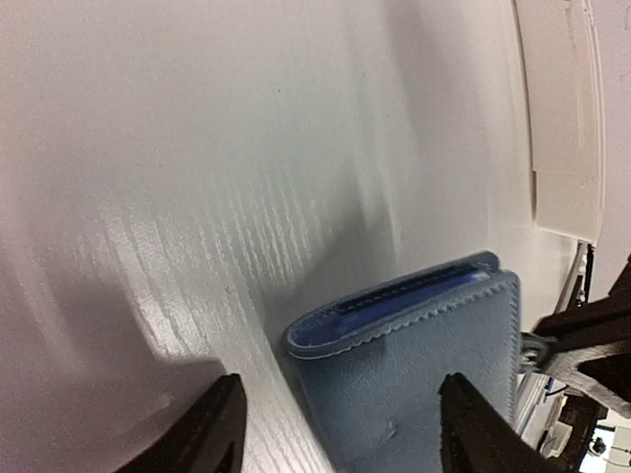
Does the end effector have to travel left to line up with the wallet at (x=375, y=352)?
No
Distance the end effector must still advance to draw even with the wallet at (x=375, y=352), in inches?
0.5 in
